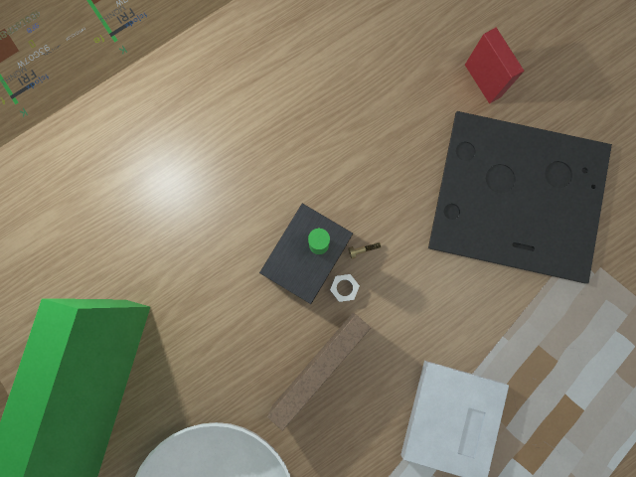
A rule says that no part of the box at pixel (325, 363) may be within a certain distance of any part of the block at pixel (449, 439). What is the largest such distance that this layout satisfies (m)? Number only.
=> 0.085
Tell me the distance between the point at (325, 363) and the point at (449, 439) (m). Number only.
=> 0.181
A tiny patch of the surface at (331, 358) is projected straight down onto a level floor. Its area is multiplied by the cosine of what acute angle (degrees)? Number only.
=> 0
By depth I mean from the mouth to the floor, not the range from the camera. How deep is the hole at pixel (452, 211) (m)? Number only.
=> 0.005
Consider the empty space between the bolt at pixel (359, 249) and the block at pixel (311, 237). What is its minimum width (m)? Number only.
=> 0.004
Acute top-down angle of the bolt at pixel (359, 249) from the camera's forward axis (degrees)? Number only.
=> 76
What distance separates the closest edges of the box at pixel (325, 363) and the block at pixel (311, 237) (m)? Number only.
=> 0.046
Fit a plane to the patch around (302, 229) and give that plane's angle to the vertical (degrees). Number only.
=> 90
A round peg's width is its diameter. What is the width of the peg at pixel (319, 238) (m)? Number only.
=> 0.023
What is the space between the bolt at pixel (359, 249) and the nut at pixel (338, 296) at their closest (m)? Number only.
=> 0.020
